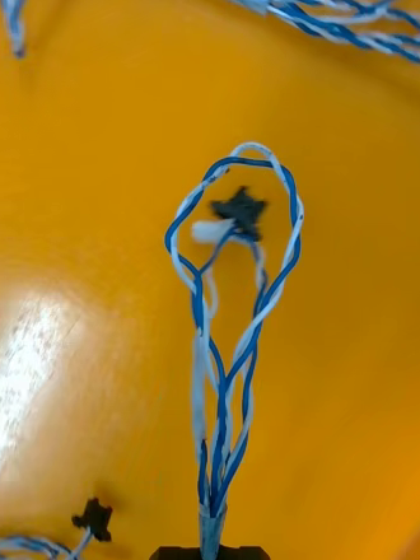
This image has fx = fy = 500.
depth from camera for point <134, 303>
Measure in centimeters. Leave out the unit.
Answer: 14.3
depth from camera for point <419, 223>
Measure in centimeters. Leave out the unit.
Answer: 13.7
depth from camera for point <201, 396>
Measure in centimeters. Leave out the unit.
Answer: 14.7
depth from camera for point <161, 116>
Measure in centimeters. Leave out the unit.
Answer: 13.1
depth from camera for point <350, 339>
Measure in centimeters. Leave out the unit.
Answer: 14.5
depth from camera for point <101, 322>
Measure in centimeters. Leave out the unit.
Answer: 14.4
